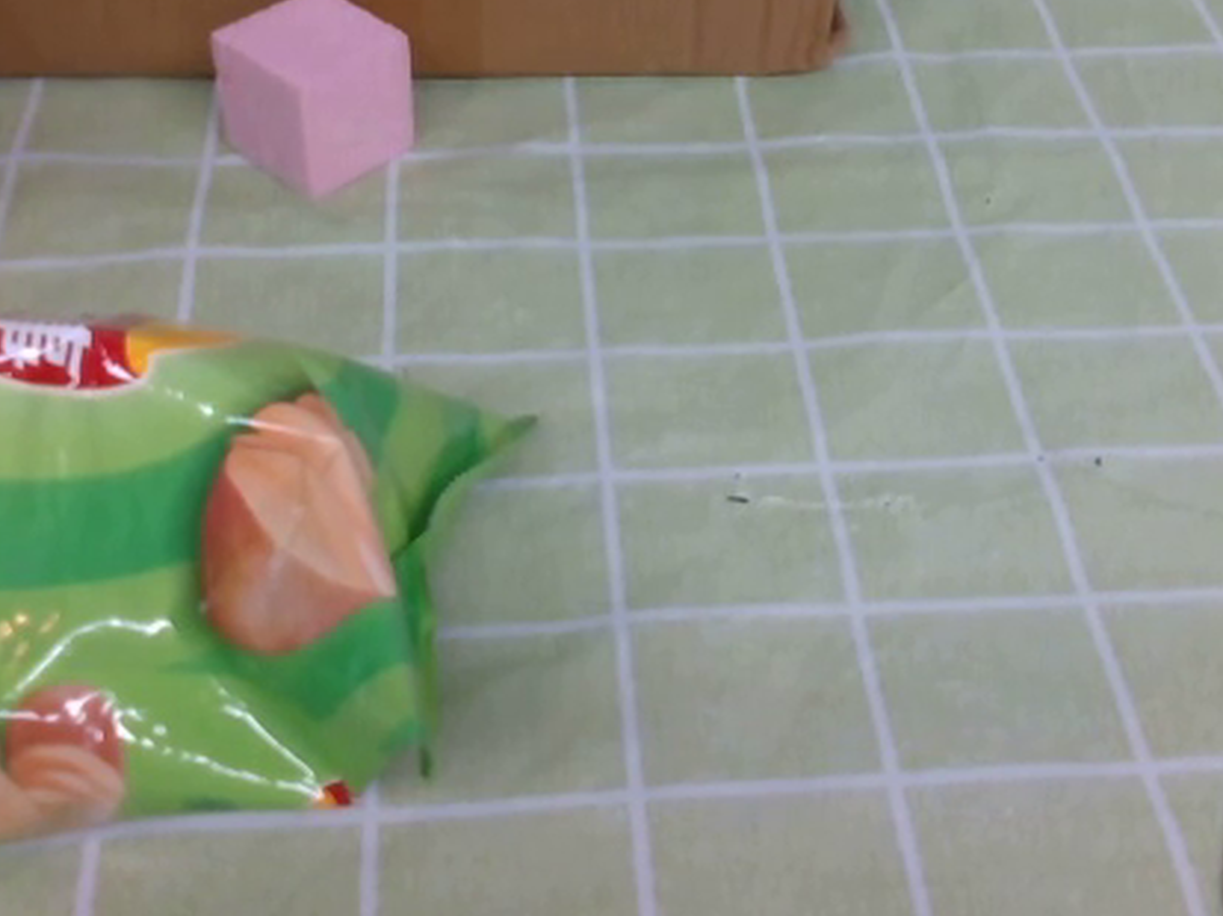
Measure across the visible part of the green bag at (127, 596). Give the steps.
True size ≈ 9.0 cm
Edge pixels: (127, 323), (127, 817)
Apparent size = 817 − 323 = 494 px
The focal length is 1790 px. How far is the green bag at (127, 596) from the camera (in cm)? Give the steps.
Depth = focal length × true size ÷ apparent size = 1790 × 9.0 ÷ 494 = 32.6 cm
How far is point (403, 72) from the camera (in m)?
0.471
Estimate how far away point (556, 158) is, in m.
0.485
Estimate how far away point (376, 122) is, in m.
0.471
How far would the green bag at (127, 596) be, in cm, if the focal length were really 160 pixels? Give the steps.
Depth = focal length × true size ÷ apparent size = 160 × 9.0 ÷ 494 = 2.9 cm
